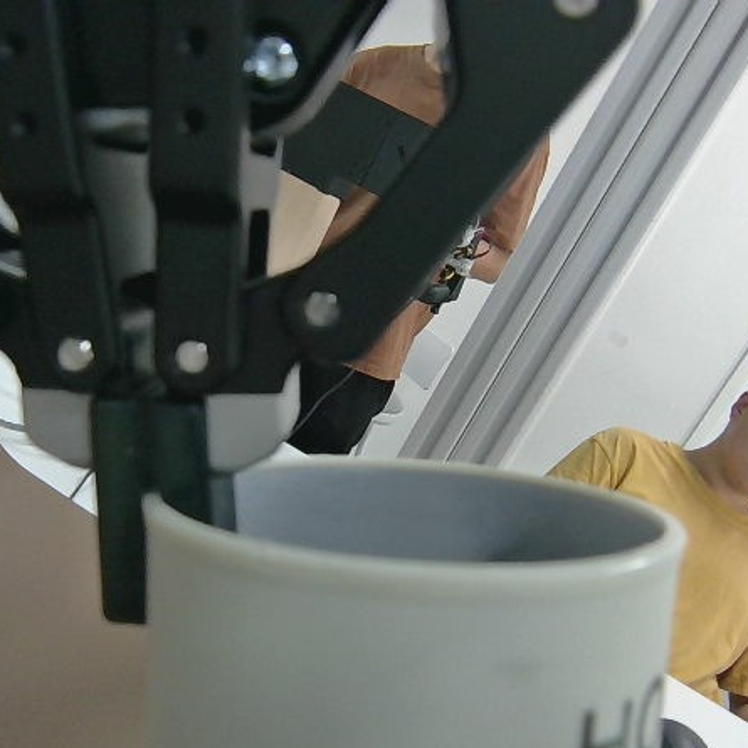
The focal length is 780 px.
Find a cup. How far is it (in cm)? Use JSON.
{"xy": [409, 631], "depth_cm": 8.4}
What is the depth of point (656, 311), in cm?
226.0
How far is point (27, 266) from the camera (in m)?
0.107
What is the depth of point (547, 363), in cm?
48.2
